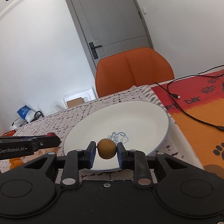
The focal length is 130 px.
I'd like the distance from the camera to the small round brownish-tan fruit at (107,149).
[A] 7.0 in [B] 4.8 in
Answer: B
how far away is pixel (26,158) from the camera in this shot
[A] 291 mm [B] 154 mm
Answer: A
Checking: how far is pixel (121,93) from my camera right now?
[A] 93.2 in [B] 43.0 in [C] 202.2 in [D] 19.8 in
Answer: D
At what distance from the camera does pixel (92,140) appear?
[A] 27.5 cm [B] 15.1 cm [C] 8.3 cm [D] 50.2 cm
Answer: A
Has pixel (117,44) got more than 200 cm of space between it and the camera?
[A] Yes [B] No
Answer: B
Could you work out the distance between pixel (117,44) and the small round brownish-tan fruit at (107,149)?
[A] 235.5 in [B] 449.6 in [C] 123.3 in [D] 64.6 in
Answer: D
